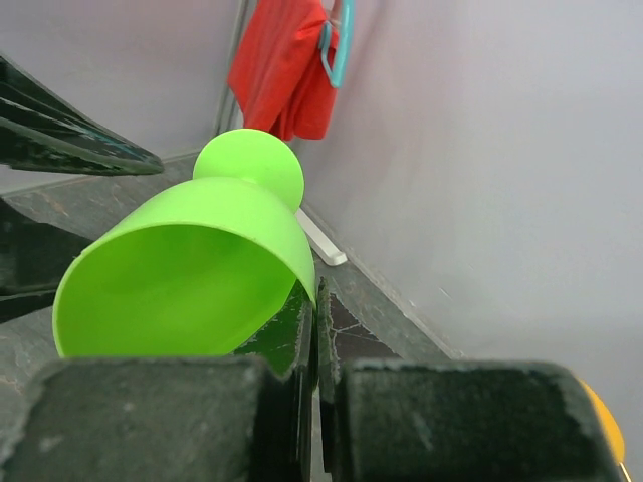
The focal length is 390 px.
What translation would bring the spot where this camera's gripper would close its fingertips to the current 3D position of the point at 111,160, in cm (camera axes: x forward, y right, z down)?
(2.0, -9.0, -5.3)

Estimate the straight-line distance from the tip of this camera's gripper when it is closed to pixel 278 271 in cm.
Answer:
3.8

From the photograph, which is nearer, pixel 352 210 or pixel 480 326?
pixel 480 326

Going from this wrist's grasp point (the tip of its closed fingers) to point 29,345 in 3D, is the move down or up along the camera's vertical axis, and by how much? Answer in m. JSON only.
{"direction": "down", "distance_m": 0.106}

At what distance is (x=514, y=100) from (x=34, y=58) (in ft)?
2.186

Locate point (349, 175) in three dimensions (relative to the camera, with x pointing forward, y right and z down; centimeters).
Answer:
(70.6, 5.0, -12.1)

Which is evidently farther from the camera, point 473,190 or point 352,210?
point 352,210

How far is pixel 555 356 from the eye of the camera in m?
0.567

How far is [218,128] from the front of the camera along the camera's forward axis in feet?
2.953

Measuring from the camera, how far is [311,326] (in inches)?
3.84

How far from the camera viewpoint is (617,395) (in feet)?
1.756

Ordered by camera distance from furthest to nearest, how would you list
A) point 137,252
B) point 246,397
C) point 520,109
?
point 520,109, point 137,252, point 246,397

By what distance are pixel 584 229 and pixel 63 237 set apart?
1.798 feet

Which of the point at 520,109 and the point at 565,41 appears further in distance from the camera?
the point at 520,109

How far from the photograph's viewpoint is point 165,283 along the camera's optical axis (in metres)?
0.168

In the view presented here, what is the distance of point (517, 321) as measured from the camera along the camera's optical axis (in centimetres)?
58.7

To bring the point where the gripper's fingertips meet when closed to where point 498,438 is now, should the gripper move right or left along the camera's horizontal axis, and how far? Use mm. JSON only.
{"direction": "right", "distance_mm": 16}

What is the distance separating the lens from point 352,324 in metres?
0.095

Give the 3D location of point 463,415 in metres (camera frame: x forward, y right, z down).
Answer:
(0.032, 0.012, 0.014)

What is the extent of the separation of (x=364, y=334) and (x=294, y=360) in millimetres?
23

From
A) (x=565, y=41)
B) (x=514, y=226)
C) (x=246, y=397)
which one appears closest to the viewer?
(x=246, y=397)

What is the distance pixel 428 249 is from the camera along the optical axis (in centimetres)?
64.6

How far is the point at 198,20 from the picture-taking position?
69.0 cm

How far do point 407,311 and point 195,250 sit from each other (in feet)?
1.905

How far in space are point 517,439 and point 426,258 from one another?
644 millimetres

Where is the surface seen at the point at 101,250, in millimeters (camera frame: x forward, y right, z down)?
(128, -72, 3)

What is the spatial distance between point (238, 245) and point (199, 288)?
29mm
